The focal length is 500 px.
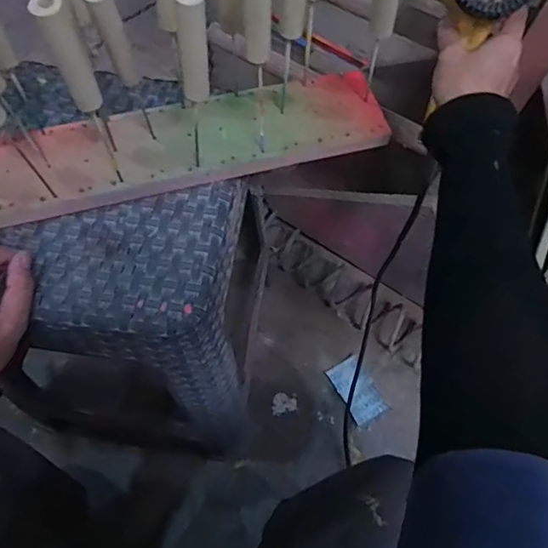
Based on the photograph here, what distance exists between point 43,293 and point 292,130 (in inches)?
10.46

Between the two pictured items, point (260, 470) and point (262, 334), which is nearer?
point (260, 470)

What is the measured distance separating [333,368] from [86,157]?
0.582m

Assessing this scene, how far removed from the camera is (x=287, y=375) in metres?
0.890

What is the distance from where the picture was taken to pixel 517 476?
0.266 meters

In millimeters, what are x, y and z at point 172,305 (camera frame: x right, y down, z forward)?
(-84, 26, 409)

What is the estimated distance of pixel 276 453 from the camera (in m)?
0.835

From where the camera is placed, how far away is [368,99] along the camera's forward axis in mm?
490

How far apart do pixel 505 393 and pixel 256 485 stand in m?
0.591

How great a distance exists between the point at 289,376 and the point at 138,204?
51.9 cm

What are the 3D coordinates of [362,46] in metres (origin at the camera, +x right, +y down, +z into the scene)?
(0.224, -0.575, 1.231)

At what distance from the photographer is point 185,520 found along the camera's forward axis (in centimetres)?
77.6

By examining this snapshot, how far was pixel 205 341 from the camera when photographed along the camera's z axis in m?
0.442

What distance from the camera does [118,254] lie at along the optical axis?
43.1 centimetres

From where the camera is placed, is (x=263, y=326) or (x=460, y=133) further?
(x=263, y=326)

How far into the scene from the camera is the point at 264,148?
1.505ft

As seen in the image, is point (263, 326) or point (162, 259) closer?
point (162, 259)

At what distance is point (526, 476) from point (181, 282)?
0.914 feet

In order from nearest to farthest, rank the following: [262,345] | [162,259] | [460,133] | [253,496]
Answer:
[460,133]
[162,259]
[253,496]
[262,345]

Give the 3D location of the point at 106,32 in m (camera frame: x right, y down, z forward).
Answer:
(-0.114, -0.164, 0.330)

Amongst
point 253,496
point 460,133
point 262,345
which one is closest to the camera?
point 460,133

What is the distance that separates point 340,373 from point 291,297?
0.166m

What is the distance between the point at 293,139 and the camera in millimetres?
466
